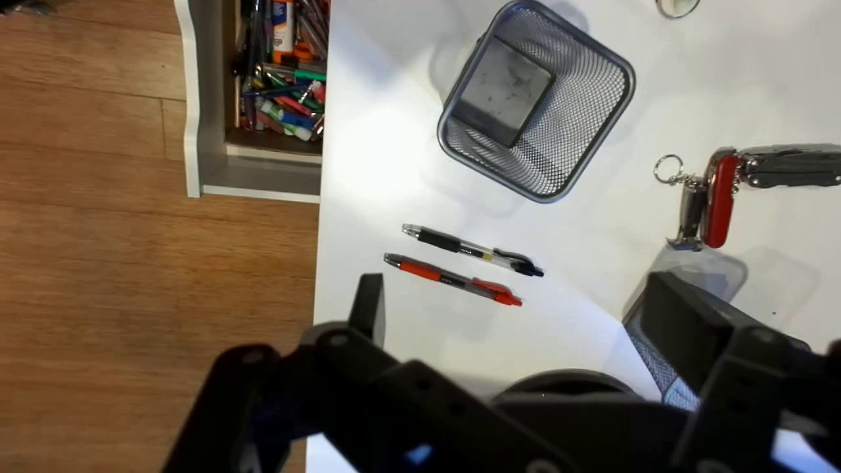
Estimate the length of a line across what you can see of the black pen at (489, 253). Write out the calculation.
Actual size ≈ 14.4 cm
Edges: (402, 226), (543, 271)
Apparent size = √((543 − 402)² + (271 − 226)²) = 148 px
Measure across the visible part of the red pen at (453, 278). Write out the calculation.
Actual size ≈ 14.0 cm
Edges: (384, 255), (520, 300)
Apparent size = √((520 − 384)² + (300 − 255)²) = 143 px
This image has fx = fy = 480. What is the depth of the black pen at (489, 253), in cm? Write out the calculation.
Depth = focal length × actual size / apparent size = 480 × 14.4 / 148 = 46.7 cm
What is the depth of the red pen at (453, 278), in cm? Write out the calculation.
Depth = focal length × actual size / apparent size = 480 × 14.0 / 143 = 47.0 cm
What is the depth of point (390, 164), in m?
0.412
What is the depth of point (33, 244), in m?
1.207
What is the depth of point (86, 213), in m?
1.188
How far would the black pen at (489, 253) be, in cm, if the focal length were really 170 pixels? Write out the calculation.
Depth = focal length × actual size / apparent size = 170 × 14.4 / 148 = 16.5 cm
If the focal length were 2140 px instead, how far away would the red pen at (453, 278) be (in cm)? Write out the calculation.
Depth = focal length × actual size / apparent size = 2140 × 14.0 / 143 = 209.5 cm
